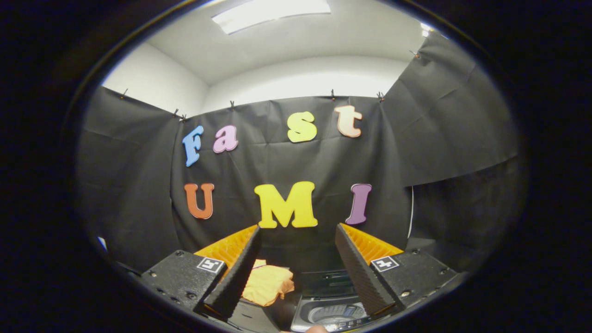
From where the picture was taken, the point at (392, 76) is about 116.3 cm away.
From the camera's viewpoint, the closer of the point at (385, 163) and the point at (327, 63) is the point at (385, 163).
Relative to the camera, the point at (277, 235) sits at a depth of 81.6 cm.
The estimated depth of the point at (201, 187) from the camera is 93.8 cm.
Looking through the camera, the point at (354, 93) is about 115.9 cm away.
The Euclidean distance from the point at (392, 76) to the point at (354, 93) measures 75.9 cm.
